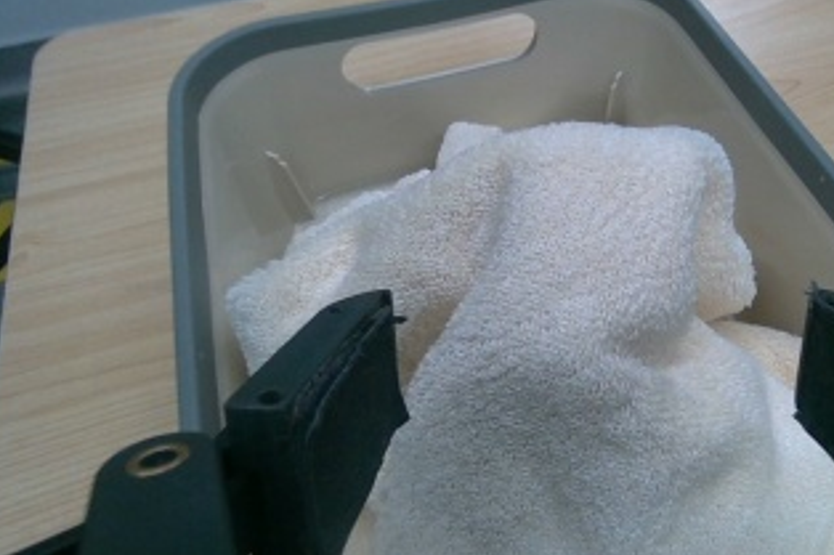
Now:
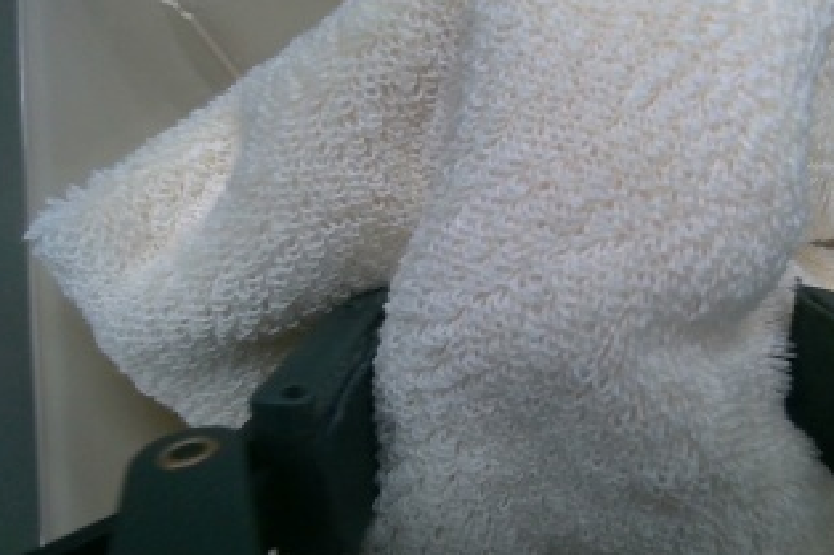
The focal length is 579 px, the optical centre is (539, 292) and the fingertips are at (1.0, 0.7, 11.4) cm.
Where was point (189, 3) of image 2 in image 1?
[285, 155]
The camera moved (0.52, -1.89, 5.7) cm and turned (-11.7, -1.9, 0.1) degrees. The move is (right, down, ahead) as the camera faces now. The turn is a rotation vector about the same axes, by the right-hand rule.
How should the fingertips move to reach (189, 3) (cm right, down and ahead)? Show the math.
Match in image 1: (285, 155)
Lens distortion: small
Without the rotation = (285, 155) rotated by (11.7, 1.9, -0.1) degrees = (290, 25)
Disparity in x = 290 − 189 = 101 px
Pixels from centre = 290 − 539 = -249 px
Depth = (focal length × move right − pixels from centre × move ahead) / disparity = (579 × 0.52 − (-249) × 5.7) / 101 = (301.08 − (-1419.3)) / 101 = 1720.38 / 101 = 17.0 cm
Right of the camera ≈ -10.4 cm
Down from the camera ≈ -8.6 cm
Offset = (right, down, depth) − fingertips = (-10.4, -8.6, 17.0) − (1.0, 0.7, 11.4) = (-11.4, -9.3, 5.6) cm
If I closed now, would that point be between the fingertips? no
